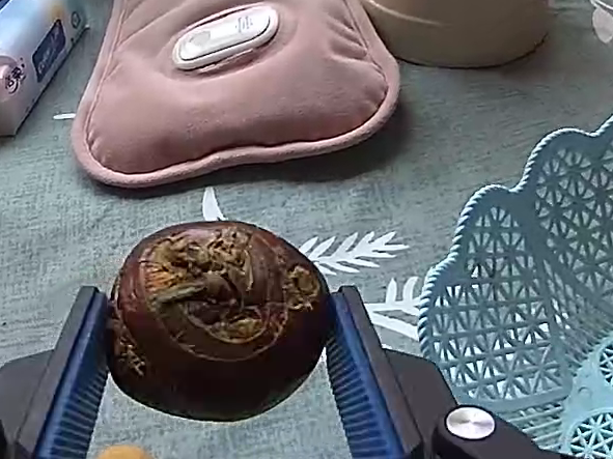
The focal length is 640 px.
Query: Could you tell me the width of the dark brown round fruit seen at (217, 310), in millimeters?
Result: 40 mm
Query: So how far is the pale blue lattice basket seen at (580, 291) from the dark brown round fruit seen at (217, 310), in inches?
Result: 6.6 in
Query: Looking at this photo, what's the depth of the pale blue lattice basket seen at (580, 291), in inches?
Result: 8.0 in
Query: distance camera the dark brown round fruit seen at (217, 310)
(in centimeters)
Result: 10.9 cm
